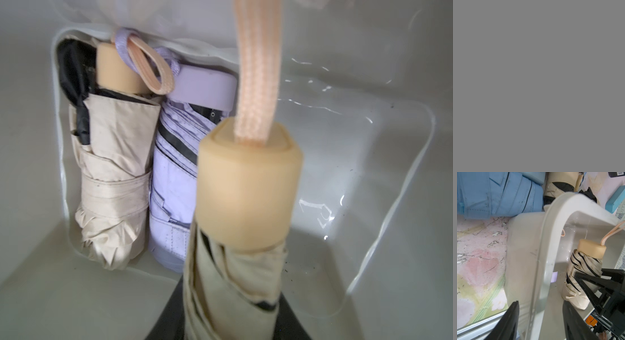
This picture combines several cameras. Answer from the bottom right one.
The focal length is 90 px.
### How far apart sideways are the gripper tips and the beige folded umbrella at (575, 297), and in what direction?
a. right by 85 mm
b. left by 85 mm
a

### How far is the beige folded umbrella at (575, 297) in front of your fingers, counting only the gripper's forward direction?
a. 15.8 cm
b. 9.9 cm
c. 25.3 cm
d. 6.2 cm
b

